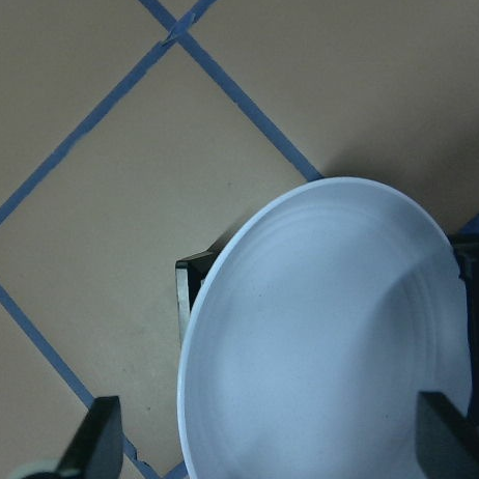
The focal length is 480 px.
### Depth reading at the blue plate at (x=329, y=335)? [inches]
Its depth is about 11.1 in.

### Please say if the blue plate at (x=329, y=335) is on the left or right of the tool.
From what I can see, right.

